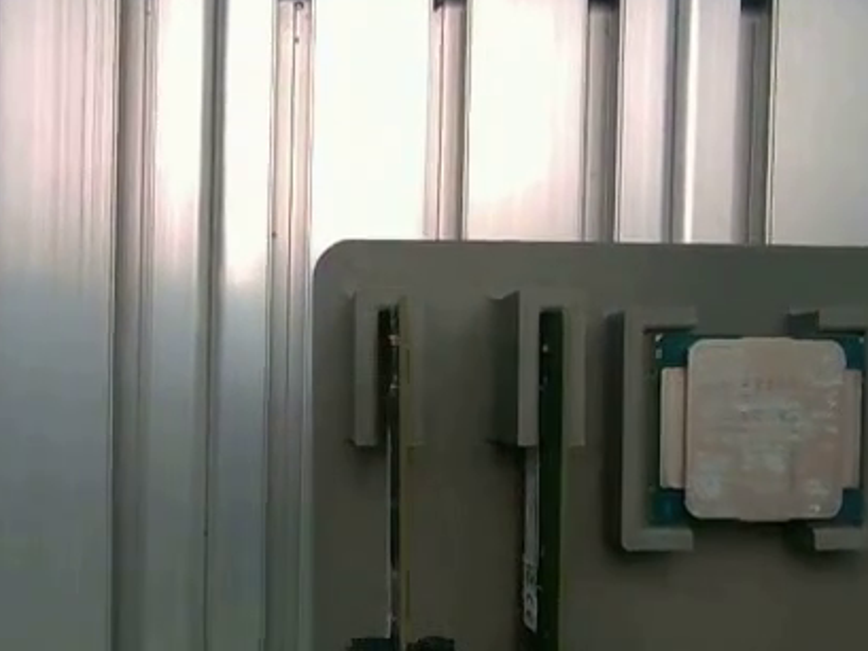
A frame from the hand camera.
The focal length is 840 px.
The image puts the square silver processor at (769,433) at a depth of twenty centimetres.
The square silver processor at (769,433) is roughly four centimetres across.
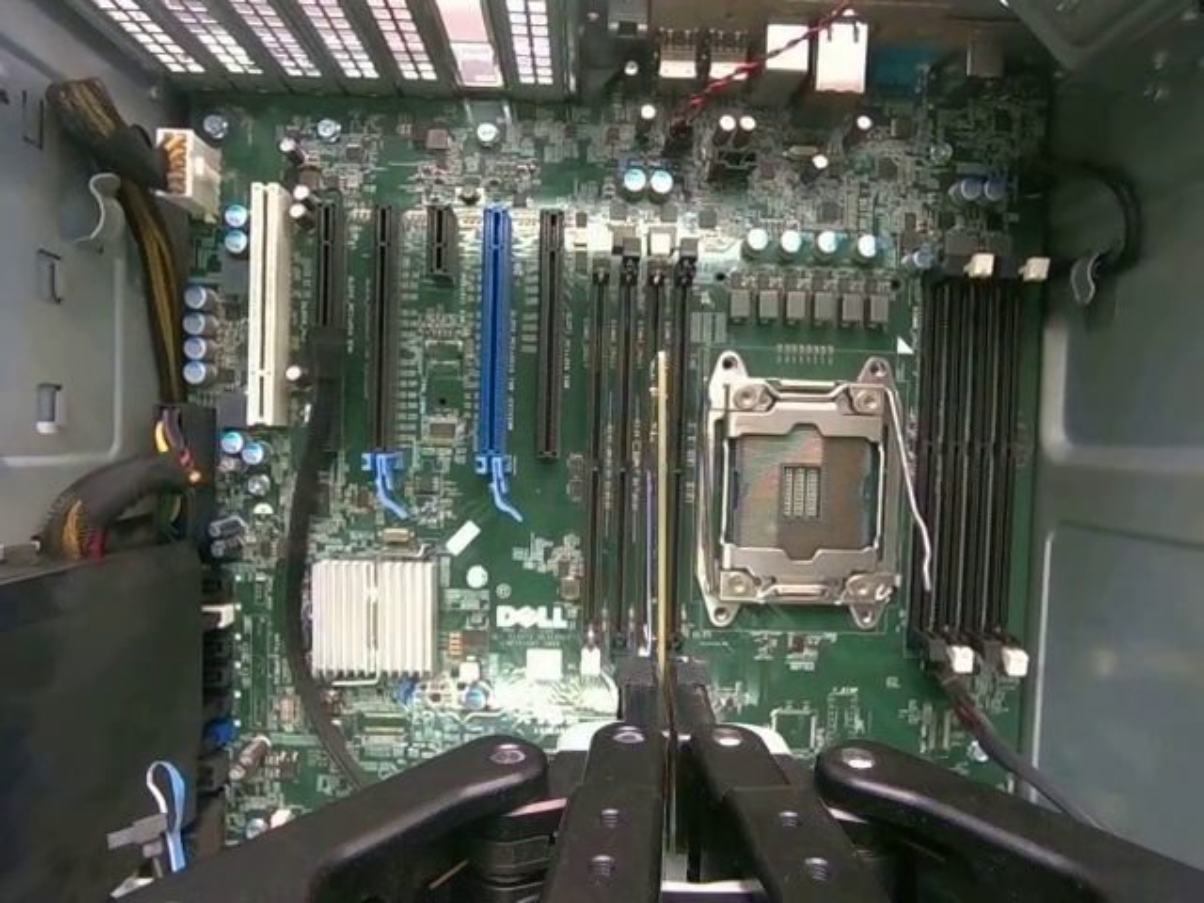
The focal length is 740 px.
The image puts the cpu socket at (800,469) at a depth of twenty-eight centimetres.
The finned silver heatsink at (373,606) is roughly four centimetres across.
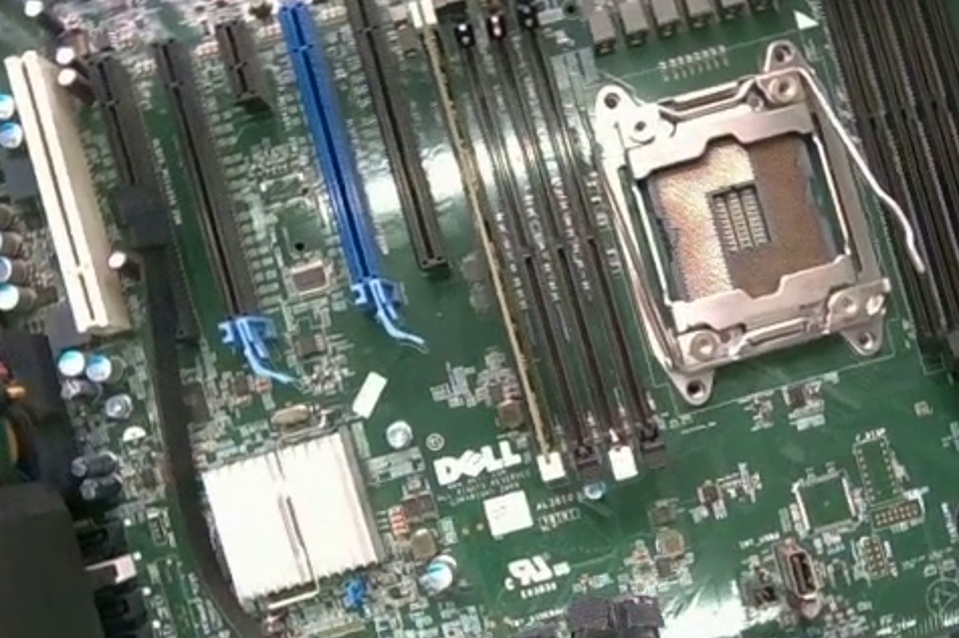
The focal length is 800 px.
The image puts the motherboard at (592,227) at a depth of twenty-five centimetres.
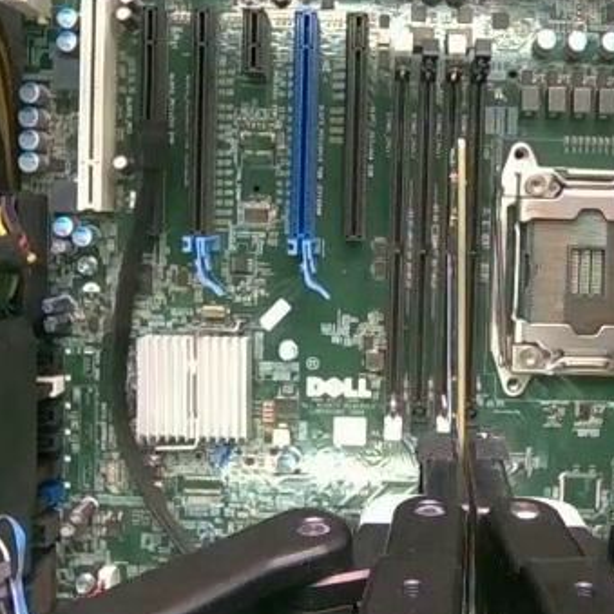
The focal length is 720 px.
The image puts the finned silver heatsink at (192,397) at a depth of twenty-eight centimetres.
